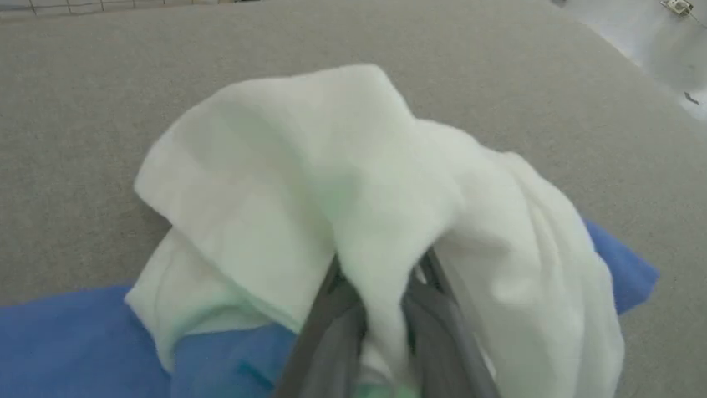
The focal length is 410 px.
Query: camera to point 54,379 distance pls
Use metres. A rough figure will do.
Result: 0.13
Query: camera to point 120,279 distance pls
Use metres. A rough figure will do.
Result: 0.15
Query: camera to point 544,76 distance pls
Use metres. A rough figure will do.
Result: 0.34
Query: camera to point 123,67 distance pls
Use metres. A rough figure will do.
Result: 0.22
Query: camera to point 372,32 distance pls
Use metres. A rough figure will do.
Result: 0.31
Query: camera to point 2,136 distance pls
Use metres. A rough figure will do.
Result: 0.17
